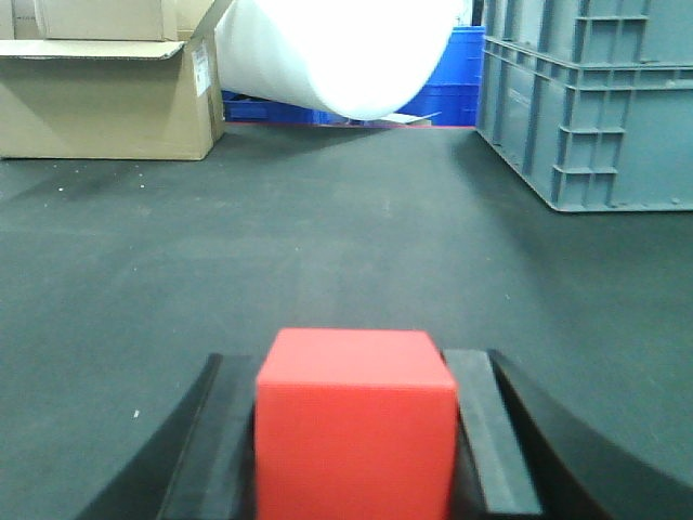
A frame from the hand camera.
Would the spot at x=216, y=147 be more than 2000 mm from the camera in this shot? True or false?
false
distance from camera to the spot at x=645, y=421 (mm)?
The depth at the spot at x=645, y=421 is 463 mm.
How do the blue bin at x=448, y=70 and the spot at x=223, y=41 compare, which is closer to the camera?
Comparing the blue bin at x=448, y=70 with the spot at x=223, y=41, the nearer to the camera is the spot at x=223, y=41.
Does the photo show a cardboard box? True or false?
true
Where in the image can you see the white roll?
x=336, y=54
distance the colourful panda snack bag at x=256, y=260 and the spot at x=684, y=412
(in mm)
I'd need a view that shows the colourful panda snack bag, and this one doesn't.
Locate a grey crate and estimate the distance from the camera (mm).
x=590, y=109, 800 mm
